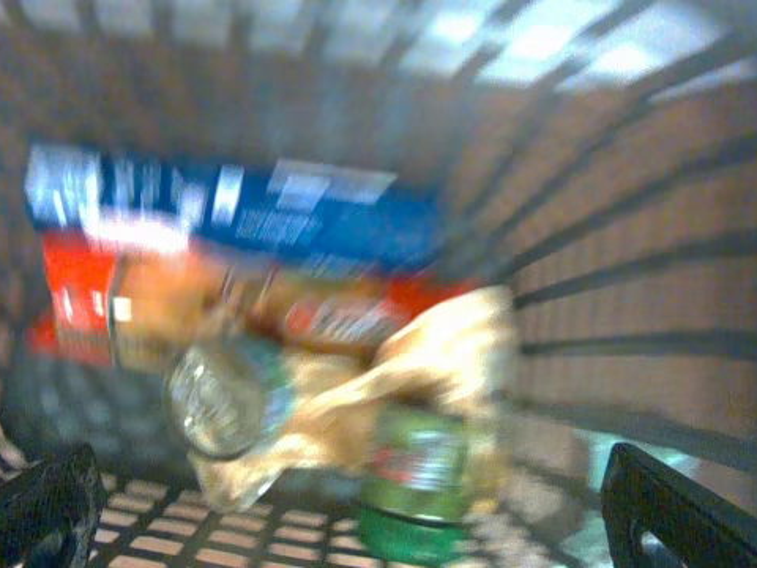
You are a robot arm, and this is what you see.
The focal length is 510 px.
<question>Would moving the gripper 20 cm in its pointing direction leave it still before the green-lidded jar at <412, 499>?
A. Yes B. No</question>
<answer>B. No</answer>
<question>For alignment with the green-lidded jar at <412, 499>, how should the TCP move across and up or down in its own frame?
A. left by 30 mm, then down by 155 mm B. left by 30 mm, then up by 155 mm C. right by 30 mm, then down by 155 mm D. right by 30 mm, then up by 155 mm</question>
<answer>C. right by 30 mm, then down by 155 mm</answer>
